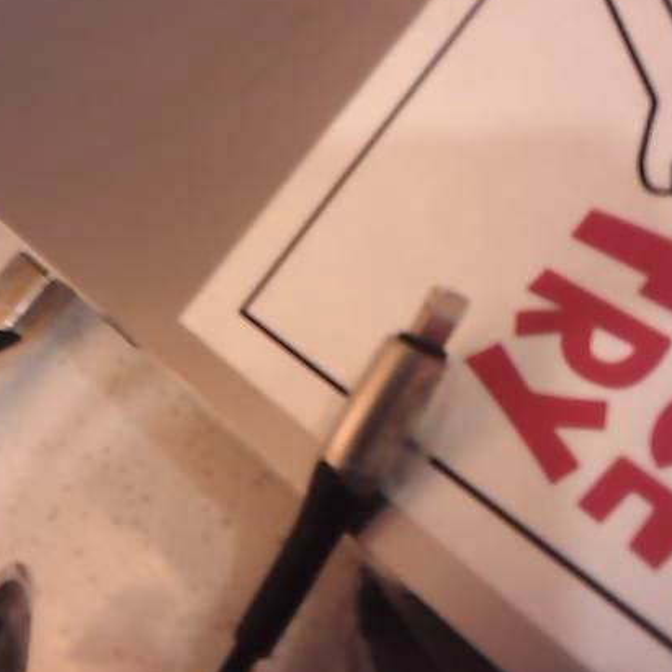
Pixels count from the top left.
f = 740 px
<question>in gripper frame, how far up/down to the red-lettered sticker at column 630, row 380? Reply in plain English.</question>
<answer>The gripper's vertical error to the red-lettered sticker at column 630, row 380, expressed in its own frame, is 3.0 cm up.</answer>
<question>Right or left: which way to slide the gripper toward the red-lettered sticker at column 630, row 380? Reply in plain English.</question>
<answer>For alignment with the red-lettered sticker at column 630, row 380, the direction of travel is right.</answer>
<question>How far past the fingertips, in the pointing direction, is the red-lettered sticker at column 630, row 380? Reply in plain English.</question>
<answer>The gripper's remaining advance to be level with the red-lettered sticker at column 630, row 380 is 0.7 cm.</answer>
